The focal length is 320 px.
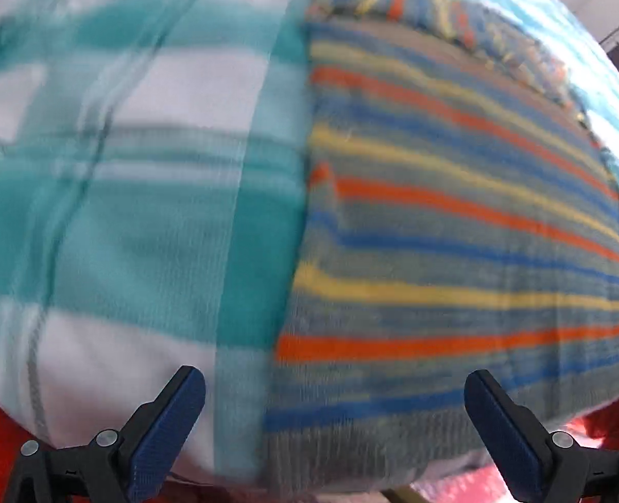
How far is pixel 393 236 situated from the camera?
15.1 centimetres

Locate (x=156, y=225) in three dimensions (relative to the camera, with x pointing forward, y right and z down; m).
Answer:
(0.123, -0.064, -0.012)

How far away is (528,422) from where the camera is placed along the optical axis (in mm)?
63

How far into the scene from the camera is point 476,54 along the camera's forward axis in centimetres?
24.8

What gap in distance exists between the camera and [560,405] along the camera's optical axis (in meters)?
0.138

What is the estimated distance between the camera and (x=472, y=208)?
0.172 meters

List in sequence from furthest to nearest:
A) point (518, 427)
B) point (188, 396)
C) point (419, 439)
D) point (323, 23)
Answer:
point (323, 23) > point (419, 439) > point (188, 396) > point (518, 427)

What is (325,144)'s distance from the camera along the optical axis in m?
0.160

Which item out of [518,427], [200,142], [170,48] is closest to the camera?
[518,427]

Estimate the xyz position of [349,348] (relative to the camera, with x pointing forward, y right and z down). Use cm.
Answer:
(12.3, 1.6, 3.9)

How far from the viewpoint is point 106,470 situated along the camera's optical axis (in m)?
0.049

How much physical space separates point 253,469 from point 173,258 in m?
0.089

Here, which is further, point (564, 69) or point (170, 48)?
point (564, 69)

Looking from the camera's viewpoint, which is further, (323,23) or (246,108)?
(323,23)

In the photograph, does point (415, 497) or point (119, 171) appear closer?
point (119, 171)

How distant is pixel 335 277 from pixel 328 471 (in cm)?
8.3

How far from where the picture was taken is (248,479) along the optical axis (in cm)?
10.3

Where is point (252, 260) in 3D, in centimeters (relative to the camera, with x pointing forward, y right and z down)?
(13.0, -2.3, 0.3)

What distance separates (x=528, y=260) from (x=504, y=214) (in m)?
0.034

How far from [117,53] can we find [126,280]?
0.170 metres

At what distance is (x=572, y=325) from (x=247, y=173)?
234 millimetres

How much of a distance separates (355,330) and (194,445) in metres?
0.080

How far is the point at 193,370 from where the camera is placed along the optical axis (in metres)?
0.096
